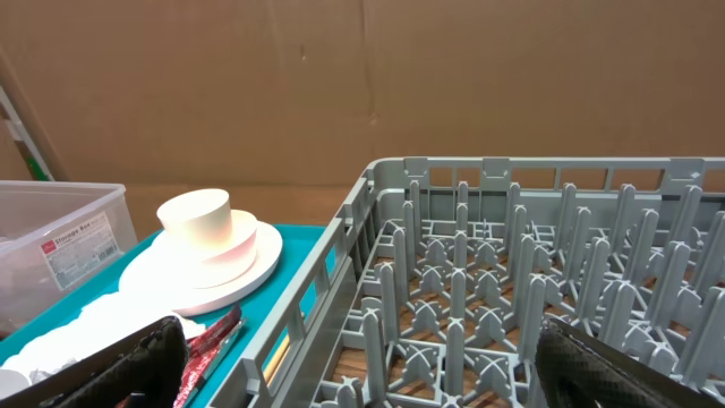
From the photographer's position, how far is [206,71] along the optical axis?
63.3 centimetres

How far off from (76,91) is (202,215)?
581mm

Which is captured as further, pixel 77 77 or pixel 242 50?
pixel 77 77

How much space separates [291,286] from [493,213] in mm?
283

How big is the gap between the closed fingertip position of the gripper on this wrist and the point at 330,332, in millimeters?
202

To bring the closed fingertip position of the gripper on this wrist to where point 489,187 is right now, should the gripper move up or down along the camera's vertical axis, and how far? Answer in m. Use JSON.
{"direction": "up", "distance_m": 0.052}

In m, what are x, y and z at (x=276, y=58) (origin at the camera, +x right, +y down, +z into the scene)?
(-0.132, -0.232, 0.589)

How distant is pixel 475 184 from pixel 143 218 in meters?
0.547

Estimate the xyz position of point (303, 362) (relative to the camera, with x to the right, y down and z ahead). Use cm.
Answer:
(-3.7, 10.4, 23.9)

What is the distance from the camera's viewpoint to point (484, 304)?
347mm

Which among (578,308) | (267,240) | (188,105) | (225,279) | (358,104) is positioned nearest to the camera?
(578,308)

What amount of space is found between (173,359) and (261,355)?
11.9 centimetres

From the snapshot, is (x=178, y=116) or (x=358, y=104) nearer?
(x=358, y=104)

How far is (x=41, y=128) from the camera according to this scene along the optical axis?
80.0 cm

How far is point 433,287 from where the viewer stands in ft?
1.163

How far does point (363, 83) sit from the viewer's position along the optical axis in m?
0.572

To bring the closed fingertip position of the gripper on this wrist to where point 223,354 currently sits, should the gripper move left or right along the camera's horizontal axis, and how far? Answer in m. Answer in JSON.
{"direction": "left", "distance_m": 0.118}

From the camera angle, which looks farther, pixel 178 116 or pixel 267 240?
pixel 178 116

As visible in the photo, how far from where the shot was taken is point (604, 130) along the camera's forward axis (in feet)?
1.701

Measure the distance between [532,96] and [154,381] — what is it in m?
0.563

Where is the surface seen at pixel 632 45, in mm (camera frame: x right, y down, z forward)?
(351, -201, 467)

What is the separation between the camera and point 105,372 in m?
0.067

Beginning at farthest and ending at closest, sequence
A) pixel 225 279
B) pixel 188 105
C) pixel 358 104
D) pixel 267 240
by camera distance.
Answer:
1. pixel 188 105
2. pixel 358 104
3. pixel 267 240
4. pixel 225 279

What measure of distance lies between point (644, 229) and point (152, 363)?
0.368m

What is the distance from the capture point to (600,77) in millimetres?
491

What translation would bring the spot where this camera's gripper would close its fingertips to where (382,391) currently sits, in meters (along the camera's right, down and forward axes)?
(0.016, 0.091, 0.149)

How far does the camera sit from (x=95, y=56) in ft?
2.227
